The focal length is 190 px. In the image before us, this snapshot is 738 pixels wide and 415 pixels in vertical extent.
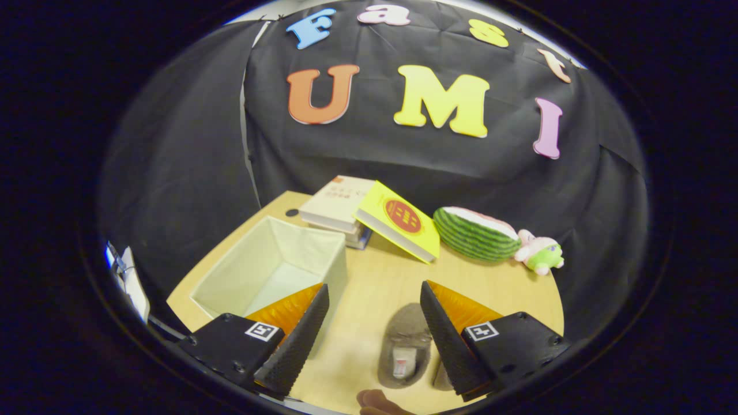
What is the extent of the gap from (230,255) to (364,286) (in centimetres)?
30.9

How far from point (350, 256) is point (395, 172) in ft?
1.300

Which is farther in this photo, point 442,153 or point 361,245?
point 442,153

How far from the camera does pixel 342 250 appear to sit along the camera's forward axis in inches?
12.69

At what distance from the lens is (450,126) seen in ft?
1.835

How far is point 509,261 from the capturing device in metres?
0.472

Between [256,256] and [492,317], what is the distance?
1.311 ft

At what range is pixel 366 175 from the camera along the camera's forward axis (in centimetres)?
72.6

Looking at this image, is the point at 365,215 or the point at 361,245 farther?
the point at 361,245

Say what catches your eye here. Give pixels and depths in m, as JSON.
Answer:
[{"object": "storage box", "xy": [271, 268], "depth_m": 0.374}, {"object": "watermelon-slice toy", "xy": [475, 233], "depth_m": 0.449}, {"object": "bench", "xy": [375, 283], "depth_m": 0.423}, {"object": "yellow book", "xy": [400, 222], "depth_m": 0.472}, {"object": "grey shoe", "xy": [406, 346], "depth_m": 0.254}]

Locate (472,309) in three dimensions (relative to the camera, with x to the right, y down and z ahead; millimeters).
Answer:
(62, 71, 88)

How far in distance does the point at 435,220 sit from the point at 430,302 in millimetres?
487

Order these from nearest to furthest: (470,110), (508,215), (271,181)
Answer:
(470,110)
(508,215)
(271,181)

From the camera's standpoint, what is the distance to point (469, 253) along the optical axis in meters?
0.491

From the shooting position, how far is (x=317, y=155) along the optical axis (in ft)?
2.387

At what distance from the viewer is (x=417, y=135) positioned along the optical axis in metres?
0.605

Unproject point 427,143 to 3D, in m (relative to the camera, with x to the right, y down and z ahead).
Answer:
(0.192, -0.276, 0.611)

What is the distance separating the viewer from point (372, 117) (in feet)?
1.992
